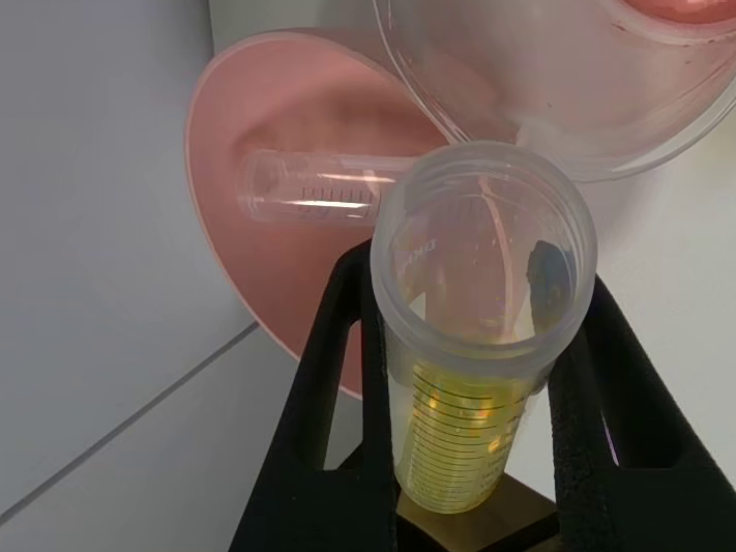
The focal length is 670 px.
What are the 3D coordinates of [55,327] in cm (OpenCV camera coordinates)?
(-15.3, 2.6, 33.5)

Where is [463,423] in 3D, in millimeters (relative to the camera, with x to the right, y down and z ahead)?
(17, 26, 116)

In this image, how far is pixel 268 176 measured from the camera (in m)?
0.283

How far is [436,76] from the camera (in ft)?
0.490

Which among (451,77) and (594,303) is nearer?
(594,303)

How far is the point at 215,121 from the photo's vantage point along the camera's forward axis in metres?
0.264

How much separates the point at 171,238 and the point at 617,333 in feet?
1.031

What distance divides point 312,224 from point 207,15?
0.120 m

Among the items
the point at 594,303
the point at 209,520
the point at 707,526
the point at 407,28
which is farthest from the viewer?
the point at 209,520

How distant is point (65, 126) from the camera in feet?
0.969

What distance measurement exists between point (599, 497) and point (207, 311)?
1.231ft

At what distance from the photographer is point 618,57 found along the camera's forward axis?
21.6cm

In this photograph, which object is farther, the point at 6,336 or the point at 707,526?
the point at 6,336

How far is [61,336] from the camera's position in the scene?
341 millimetres

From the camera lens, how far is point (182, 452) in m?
0.469

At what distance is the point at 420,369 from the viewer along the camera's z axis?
0.106m

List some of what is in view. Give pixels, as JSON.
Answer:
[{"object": "beaker", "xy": [579, 45]}]

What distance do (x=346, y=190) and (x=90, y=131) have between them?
119 millimetres
